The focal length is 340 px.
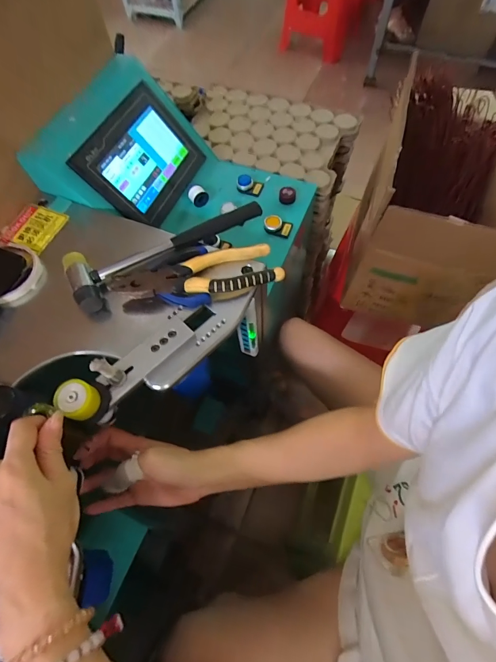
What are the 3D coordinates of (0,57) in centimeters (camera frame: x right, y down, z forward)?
(-34.2, -37.8, 47.5)

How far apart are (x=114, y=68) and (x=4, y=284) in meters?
0.370

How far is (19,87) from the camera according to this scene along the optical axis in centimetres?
50.6

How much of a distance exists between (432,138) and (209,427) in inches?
35.94

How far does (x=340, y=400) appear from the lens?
2.113ft

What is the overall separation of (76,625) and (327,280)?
1.158 metres

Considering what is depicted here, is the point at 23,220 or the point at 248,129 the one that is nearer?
the point at 23,220

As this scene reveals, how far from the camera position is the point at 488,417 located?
0.233 meters

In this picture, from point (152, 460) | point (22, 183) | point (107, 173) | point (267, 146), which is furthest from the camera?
point (267, 146)

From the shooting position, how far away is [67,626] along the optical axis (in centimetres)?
22.2

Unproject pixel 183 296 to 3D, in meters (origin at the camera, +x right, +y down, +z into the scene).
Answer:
(-0.076, -0.040, 0.405)

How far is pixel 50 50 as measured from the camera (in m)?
0.486

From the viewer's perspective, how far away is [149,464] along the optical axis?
14.41 inches

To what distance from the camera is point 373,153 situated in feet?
5.050

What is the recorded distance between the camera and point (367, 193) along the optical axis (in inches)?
29.42

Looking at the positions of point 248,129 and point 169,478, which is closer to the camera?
point 169,478

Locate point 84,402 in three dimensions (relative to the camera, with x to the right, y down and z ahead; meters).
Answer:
(-0.155, 0.068, 0.327)

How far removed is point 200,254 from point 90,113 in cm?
28.2

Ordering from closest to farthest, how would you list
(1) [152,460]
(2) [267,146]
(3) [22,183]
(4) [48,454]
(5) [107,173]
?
(4) [48,454], (1) [152,460], (5) [107,173], (3) [22,183], (2) [267,146]

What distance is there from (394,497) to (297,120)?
729mm

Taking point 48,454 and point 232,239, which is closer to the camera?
point 48,454

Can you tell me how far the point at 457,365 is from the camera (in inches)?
10.67

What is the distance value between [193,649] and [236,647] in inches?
2.46
